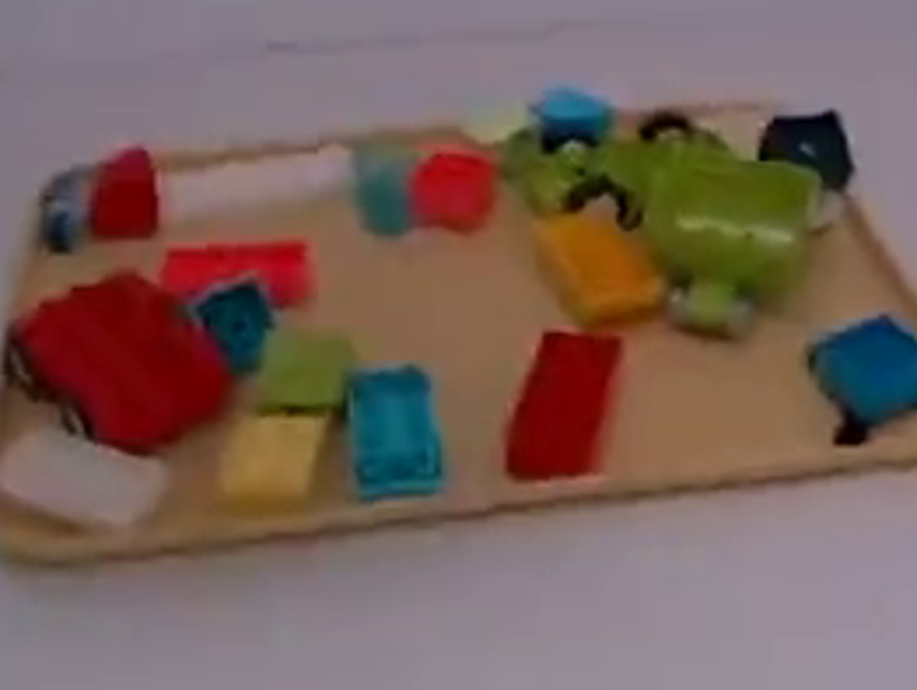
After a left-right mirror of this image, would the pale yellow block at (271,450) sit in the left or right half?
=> Right
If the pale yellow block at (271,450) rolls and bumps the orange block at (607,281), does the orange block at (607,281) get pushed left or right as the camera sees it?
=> Right
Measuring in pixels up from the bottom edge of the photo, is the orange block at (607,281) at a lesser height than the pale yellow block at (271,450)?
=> No
